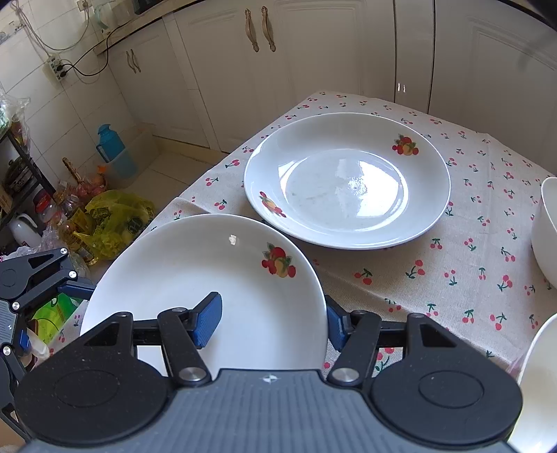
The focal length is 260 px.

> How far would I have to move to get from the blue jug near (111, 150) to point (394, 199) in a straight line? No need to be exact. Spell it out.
One hundred fifty-three centimetres.
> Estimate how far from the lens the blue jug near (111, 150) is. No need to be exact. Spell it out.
One hundred twenty-four centimetres.
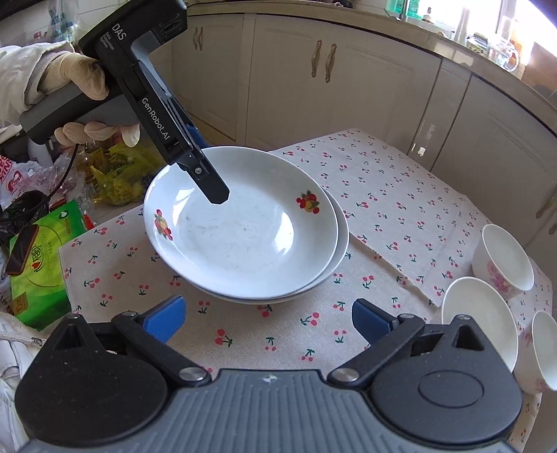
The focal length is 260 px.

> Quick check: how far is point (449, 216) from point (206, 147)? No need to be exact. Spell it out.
Thirty-seven centimetres.
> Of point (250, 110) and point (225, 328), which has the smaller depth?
Point (225, 328).
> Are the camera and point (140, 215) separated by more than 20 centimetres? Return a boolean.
True
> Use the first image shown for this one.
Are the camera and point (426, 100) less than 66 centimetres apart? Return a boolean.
True
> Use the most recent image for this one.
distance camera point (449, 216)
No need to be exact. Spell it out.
Thirty-five centimetres.
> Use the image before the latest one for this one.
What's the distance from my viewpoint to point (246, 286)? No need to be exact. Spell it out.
Seventeen centimetres.
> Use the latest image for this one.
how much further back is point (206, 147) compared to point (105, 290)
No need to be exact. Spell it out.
Six centimetres.
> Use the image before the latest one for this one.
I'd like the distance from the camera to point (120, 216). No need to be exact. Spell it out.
Ninety-six centimetres.
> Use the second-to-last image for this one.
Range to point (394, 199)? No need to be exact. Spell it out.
Twenty-one centimetres.
